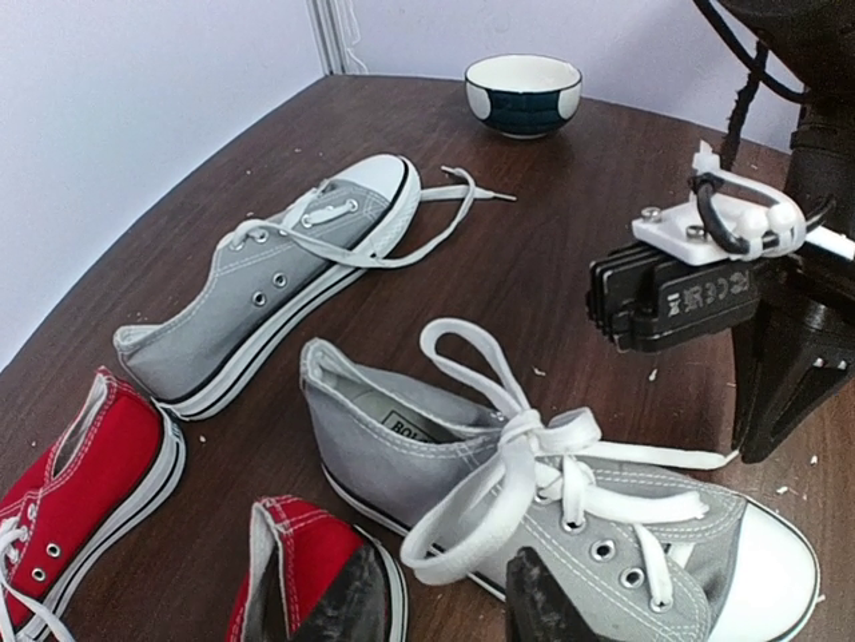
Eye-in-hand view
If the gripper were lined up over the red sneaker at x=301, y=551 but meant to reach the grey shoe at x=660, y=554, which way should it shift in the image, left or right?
Right
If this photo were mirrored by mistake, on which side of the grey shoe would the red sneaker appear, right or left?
Right
